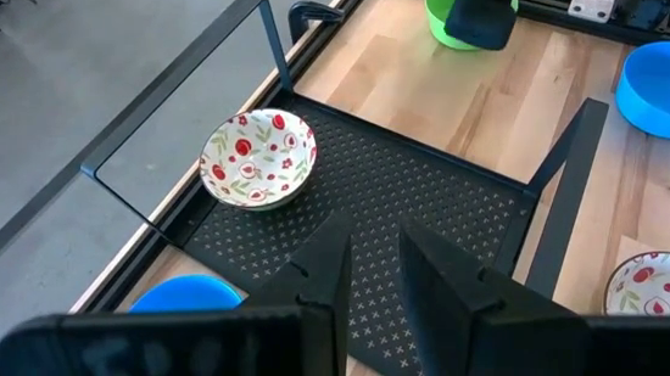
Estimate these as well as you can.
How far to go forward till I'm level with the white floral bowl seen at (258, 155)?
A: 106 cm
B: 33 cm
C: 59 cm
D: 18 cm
B
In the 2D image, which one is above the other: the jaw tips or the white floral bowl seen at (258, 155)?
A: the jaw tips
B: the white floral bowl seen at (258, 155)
B
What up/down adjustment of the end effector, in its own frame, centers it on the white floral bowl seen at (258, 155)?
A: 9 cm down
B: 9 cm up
A
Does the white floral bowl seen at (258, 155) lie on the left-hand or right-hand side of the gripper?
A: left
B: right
A
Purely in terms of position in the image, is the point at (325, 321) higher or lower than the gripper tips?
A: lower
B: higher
A
